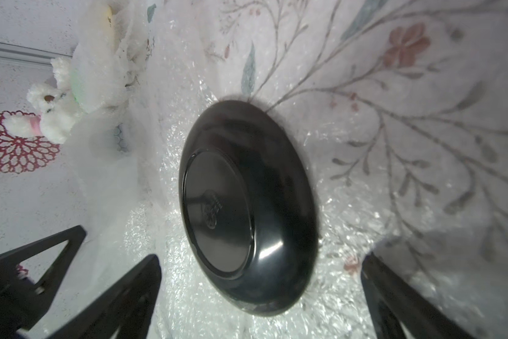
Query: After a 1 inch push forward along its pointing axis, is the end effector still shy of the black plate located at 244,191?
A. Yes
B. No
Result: A
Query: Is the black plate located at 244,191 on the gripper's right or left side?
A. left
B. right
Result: A
